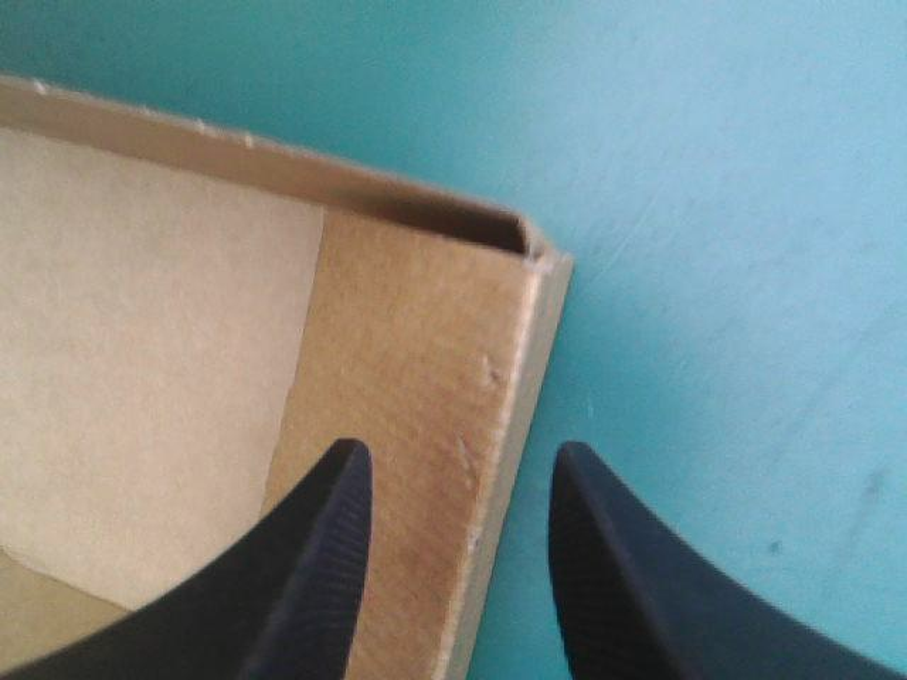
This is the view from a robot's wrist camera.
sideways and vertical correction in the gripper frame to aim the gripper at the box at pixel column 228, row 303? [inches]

Left 3.6 inches, down 0.9 inches.

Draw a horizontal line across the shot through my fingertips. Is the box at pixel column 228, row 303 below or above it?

Above.

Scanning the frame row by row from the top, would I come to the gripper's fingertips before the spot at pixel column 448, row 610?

Yes.

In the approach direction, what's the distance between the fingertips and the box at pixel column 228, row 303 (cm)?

About 15.8 centimeters.

